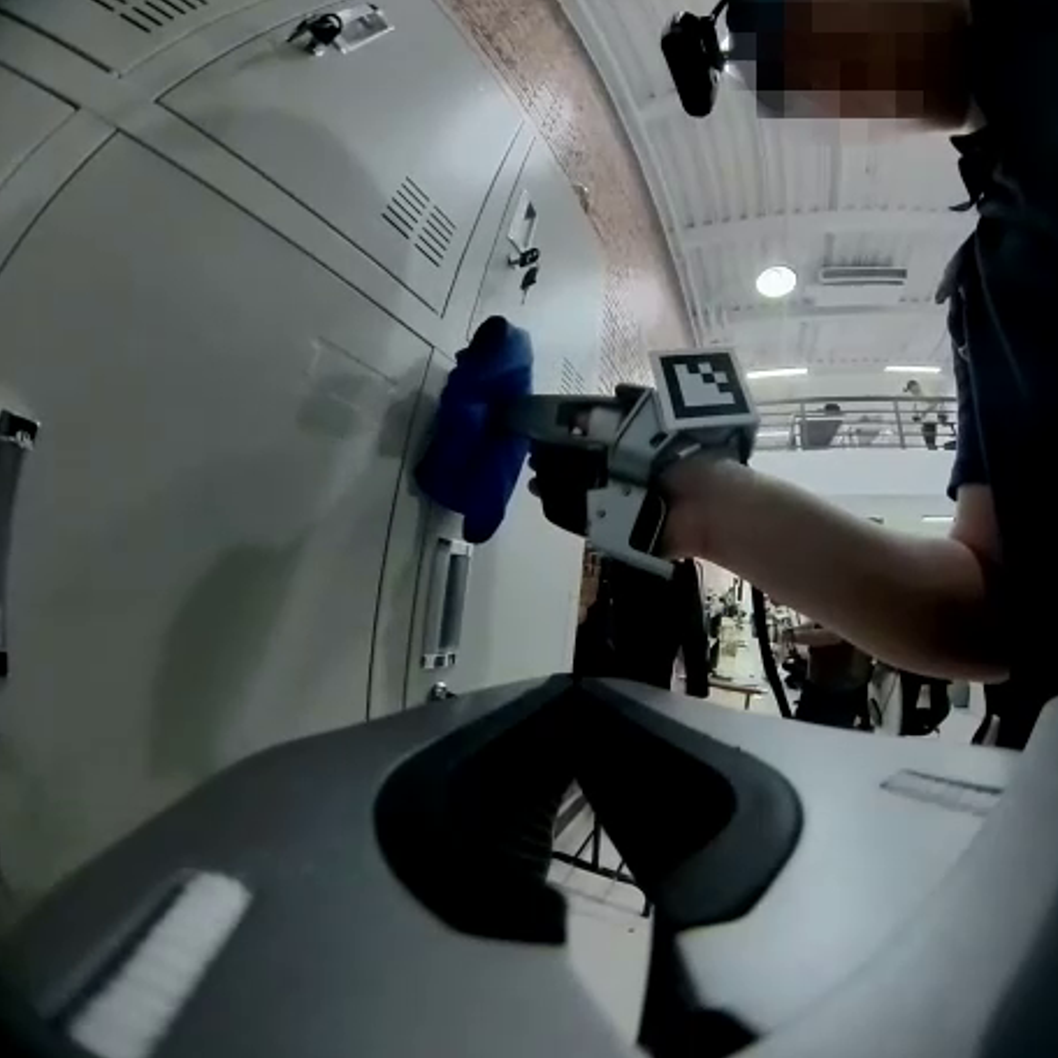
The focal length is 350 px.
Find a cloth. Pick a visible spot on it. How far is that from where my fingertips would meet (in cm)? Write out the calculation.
Where the fingertips would meet: at (597, 673), depth: about 11.0 cm
Cloth: at (474, 430), depth: about 24.5 cm
Ahead = object depth - fingertip depth = 24.5 - 11.0 = 13.5 cm
Right of the fingertips: about -8.0 cm
Down from the fingertips: about -11.3 cm
Distance = sqrt(ahead^2 + right^2 + down^2) = sqrt(13.5^2 + (-8.0)^2 + (-11.3)^2) = 19.3 cm
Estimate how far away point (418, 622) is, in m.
0.246
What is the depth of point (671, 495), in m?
0.224
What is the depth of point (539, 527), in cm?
40.1
